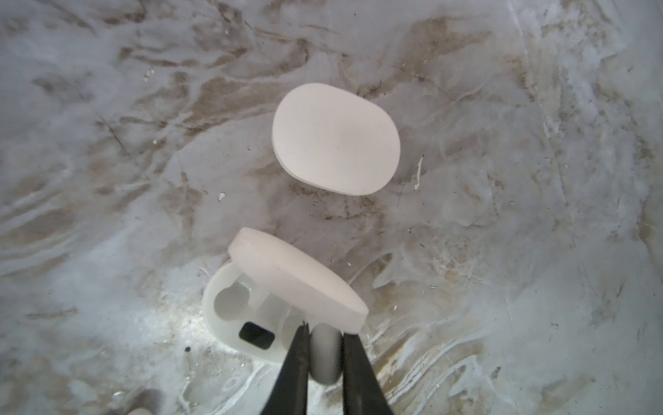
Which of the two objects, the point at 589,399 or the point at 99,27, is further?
the point at 589,399

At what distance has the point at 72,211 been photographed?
102 mm

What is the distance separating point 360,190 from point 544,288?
169mm

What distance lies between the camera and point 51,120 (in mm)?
98

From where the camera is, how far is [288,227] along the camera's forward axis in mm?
124

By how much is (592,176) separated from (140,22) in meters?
0.294

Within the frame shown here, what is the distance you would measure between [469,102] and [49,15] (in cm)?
21.0

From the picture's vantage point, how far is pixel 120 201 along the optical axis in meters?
0.106

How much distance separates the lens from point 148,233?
0.358 ft

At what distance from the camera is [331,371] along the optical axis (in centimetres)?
7.0

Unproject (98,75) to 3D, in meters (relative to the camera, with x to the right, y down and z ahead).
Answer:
(-0.099, -0.052, 0.101)

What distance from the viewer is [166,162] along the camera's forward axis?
0.357ft

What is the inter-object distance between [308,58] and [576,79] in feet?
0.624

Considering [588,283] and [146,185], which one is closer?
[146,185]

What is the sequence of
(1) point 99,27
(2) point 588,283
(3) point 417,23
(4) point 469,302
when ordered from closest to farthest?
(1) point 99,27
(3) point 417,23
(4) point 469,302
(2) point 588,283

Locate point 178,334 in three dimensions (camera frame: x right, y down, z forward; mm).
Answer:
(-73, 60, 115)

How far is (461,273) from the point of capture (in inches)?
5.96

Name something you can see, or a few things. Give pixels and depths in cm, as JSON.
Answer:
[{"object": "open charging case", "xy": [230, 312], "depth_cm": 10.3}]
